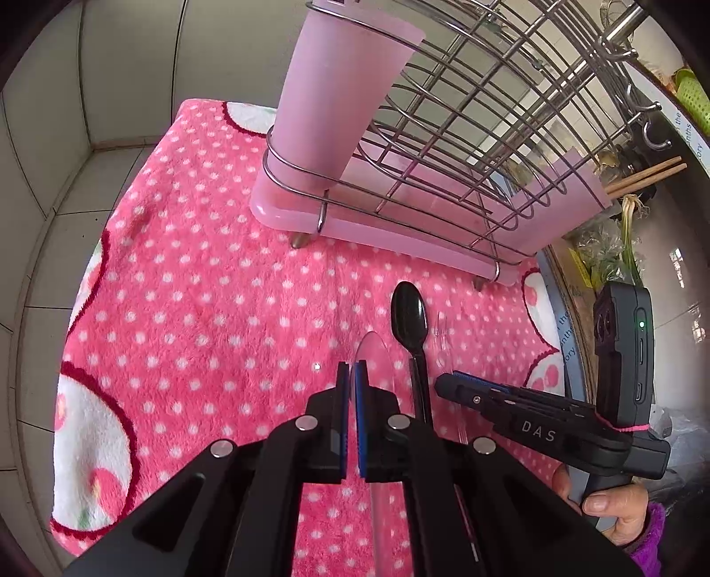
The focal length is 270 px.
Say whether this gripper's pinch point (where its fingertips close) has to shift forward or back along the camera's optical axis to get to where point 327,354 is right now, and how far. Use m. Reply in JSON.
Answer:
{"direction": "forward", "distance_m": 0.043}

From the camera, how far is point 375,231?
194 millimetres

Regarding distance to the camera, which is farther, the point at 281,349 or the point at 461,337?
the point at 461,337

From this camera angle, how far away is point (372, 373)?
0.605ft

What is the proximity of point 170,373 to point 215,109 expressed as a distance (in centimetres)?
25.9

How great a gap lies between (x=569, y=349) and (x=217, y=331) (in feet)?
1.536

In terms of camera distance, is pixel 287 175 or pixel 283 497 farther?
pixel 287 175

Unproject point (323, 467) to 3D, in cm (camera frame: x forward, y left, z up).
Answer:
(6.5, 0.8, -4.6)

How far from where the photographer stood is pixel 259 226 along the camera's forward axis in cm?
19.6

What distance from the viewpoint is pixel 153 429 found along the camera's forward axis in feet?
0.375

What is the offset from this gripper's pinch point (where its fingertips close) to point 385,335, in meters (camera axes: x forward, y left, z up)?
(0.071, -0.024, 0.009)

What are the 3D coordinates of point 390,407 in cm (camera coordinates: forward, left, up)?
(9.3, -1.4, -3.8)

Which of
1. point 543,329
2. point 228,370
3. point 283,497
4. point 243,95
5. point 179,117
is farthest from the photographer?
point 243,95

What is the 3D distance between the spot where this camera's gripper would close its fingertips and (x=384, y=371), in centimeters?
6.4

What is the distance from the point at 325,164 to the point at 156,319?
0.468ft

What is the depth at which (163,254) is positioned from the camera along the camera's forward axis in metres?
0.154

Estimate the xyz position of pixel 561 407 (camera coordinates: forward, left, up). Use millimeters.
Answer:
(121, -126, -64)

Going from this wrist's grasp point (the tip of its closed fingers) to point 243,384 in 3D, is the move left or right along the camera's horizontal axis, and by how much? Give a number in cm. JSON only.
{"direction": "left", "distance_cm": 6.5}

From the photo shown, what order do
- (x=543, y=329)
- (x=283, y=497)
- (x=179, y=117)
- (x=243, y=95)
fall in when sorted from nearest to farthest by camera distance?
(x=283, y=497)
(x=179, y=117)
(x=543, y=329)
(x=243, y=95)

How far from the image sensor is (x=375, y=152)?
0.220m

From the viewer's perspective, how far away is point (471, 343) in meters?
0.234

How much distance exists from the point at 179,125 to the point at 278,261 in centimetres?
18.5

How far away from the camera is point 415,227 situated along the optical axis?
0.664 ft

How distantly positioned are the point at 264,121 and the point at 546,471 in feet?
1.658

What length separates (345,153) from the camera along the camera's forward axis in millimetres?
151

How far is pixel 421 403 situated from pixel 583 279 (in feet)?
1.518

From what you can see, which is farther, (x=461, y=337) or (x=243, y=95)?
(x=243, y=95)
